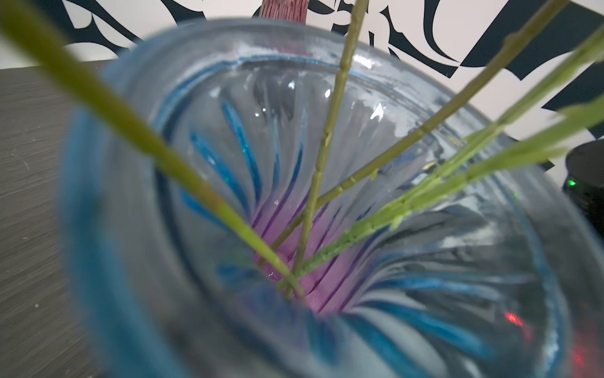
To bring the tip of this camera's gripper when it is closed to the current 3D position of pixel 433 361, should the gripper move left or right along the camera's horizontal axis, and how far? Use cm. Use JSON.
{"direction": "right", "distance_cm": 4.1}

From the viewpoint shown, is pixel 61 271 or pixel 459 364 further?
pixel 61 271

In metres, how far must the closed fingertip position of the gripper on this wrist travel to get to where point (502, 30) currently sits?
0.564

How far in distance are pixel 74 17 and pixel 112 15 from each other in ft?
0.170

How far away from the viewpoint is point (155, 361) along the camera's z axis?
69 millimetres

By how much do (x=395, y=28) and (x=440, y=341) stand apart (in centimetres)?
59.6

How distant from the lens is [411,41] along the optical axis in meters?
0.486

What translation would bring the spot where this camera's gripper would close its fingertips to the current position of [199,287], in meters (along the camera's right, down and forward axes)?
(-0.051, -0.004, 0.005)

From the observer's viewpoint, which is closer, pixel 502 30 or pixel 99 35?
pixel 99 35

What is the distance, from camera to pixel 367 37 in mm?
540

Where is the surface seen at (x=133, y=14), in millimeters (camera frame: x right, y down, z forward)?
(-325, -286, 388)

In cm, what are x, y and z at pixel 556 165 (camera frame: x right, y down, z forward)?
(50.4, -2.9, 43.0)

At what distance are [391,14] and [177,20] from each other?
473mm

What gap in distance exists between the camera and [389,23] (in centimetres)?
49.9

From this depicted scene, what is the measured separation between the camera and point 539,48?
37.5cm

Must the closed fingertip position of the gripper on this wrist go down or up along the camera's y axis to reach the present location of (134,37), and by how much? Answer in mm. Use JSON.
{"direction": "up", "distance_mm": 309}

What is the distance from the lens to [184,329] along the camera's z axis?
80 millimetres

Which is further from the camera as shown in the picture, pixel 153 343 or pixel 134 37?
pixel 134 37

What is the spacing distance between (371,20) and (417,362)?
623 mm

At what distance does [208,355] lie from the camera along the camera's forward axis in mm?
77

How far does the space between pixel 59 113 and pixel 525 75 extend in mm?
754

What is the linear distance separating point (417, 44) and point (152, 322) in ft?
1.998

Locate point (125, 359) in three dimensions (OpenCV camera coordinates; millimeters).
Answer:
(-55, 50, 64)

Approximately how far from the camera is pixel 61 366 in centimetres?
15.3

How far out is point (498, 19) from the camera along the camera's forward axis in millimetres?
391

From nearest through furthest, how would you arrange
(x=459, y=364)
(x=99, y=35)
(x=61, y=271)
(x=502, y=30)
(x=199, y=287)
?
(x=459, y=364)
(x=199, y=287)
(x=61, y=271)
(x=99, y=35)
(x=502, y=30)

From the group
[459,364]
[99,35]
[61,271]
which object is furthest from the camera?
[99,35]
